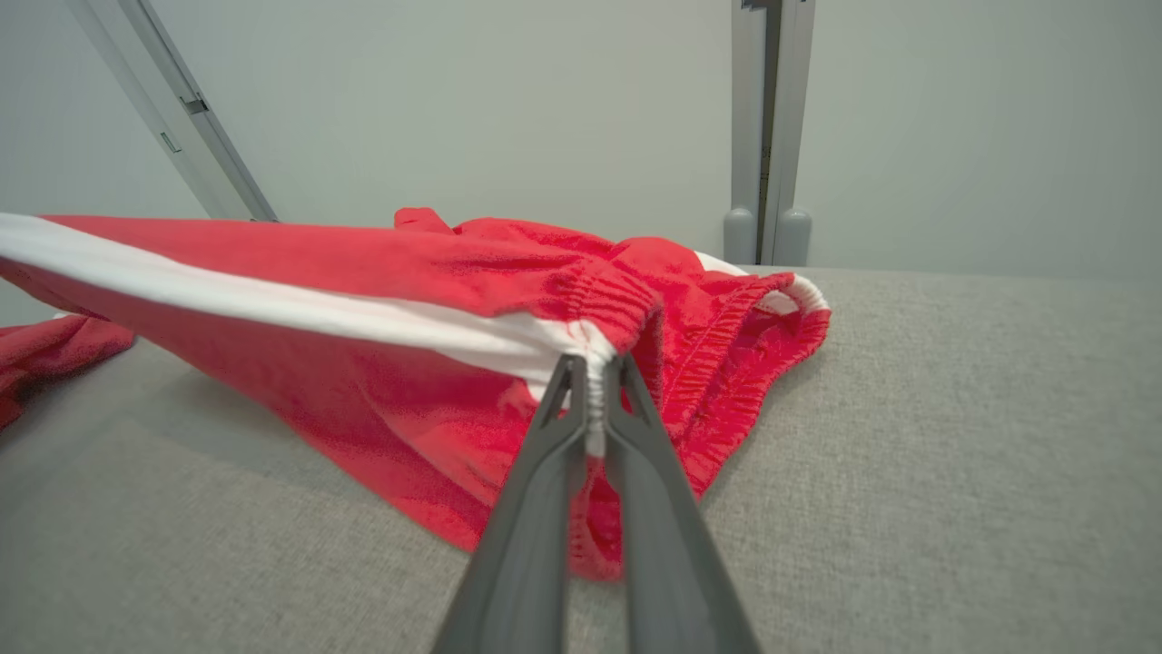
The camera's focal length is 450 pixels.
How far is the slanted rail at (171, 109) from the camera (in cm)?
78.6
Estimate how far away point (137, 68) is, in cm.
76.7
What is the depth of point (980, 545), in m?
0.134
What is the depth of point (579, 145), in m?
0.620
